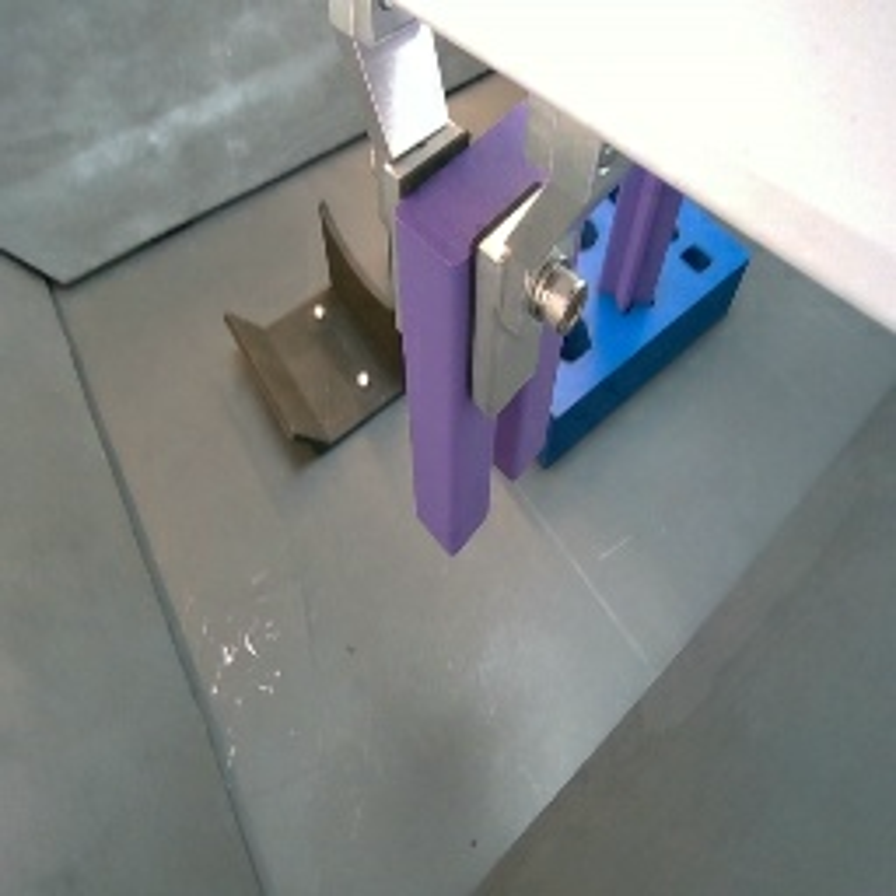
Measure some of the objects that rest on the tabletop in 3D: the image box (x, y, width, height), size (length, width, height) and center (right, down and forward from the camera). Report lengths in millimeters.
black curved bracket: [224, 203, 182, 245]; [118, 107, 50]; [-109, -63, 452] mm

